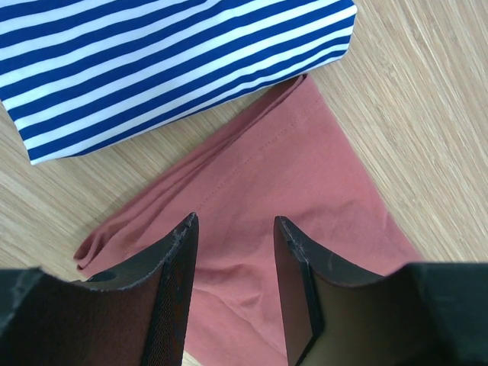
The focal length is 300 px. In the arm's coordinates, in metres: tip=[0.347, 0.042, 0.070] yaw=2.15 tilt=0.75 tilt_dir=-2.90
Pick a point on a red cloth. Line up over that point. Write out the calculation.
Red cloth: pixel (282, 159)
Spot straight below the gripper: (212, 197)
Error right in the image ≈ 0.050 m
Error up in the image ≈ 0.025 m
Image right, in the arm's axes = (cos(yaw), sin(yaw)) = (cos(2.15), sin(2.15)) = (-0.547, 0.837)
Image up, in the arm's axes = (-sin(yaw), cos(yaw)) = (-0.837, -0.547)
Move = error right · image right + error up · image up = 0.050 · (-0.547, 0.837) + 0.025 · (-0.837, -0.547) = (-0.048, 0.028) m
New position = tip + move = (0.347, 0.042) + (-0.048, 0.028) = (0.299, 0.070) m
Length of the move = √((-0.048)² + 0.028²) = 0.056 m
Lined up to begin with (within 0.02 m)? 0.056 ≥ 0.02, so no
